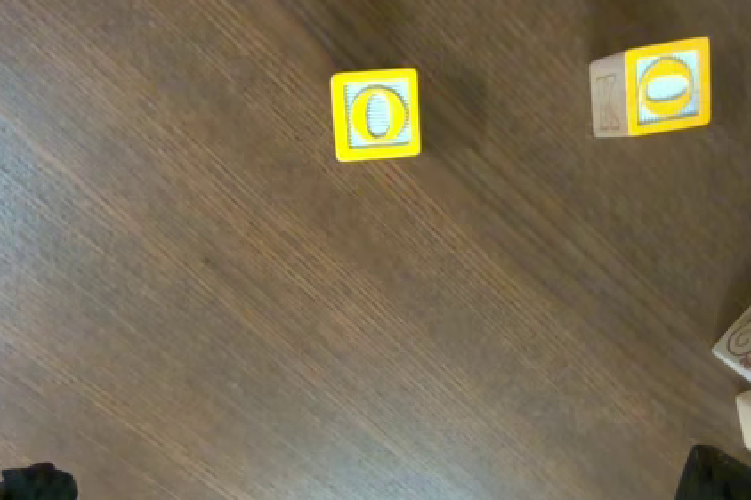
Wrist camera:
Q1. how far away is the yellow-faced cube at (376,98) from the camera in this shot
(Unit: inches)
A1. 8.1

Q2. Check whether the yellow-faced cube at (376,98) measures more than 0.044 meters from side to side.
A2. no

